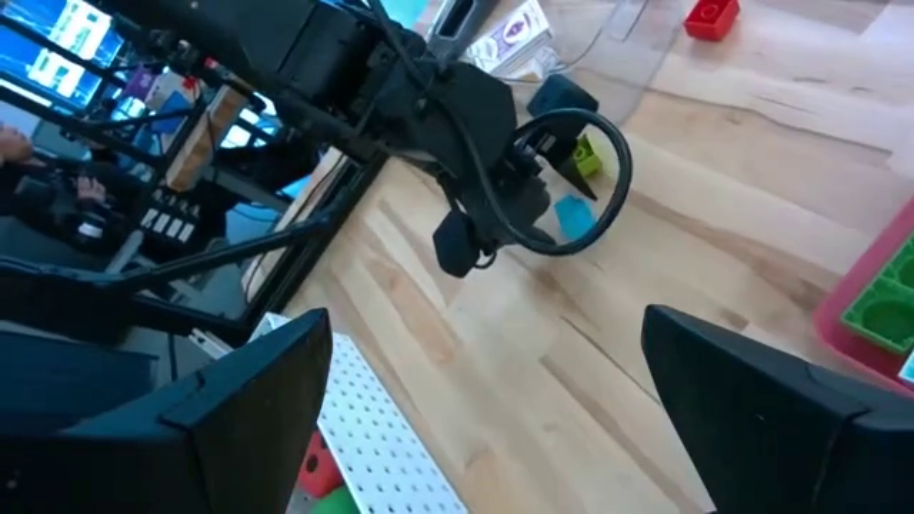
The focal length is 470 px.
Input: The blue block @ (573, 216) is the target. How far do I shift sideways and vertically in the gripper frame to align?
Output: Right: 3.8 inches, then down: 2.3 inches.
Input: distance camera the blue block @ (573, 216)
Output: 16.4 inches.
